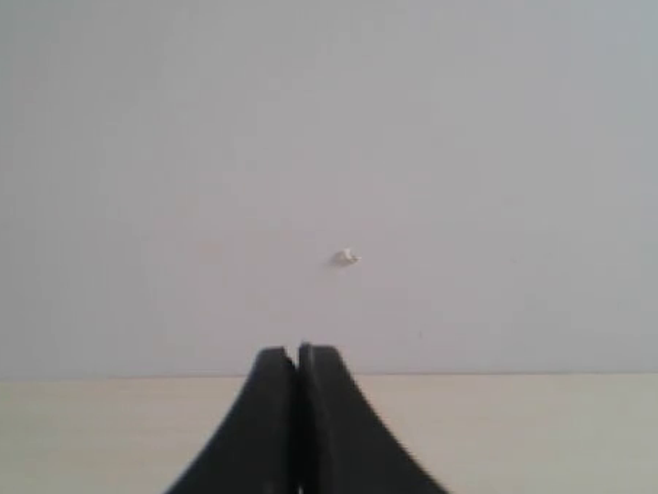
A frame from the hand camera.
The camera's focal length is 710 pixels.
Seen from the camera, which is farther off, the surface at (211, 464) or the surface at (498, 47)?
the surface at (498, 47)
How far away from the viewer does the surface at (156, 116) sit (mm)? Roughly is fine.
652mm
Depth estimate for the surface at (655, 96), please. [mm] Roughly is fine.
714mm
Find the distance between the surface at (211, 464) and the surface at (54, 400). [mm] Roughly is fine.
651mm
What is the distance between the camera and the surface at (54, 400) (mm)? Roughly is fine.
673mm
